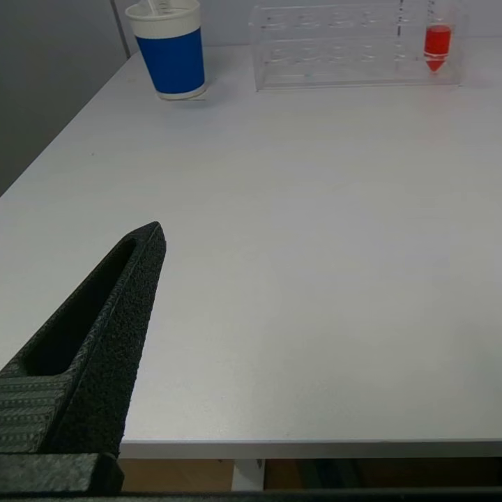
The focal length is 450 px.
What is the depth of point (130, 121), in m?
0.491
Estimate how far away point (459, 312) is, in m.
0.268
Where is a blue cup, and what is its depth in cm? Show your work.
Pixel: (171, 49)
Edge pixels: (140, 51), (201, 47)
Apparent size = √((201 − 140)² + (51 − 47)²) = 61 px
Actual size ≈ 6.7 cm
Distance = focal length × actual size / apparent size = 450 × 6.7 / 61 = 49.4 cm
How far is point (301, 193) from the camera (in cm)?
36.9
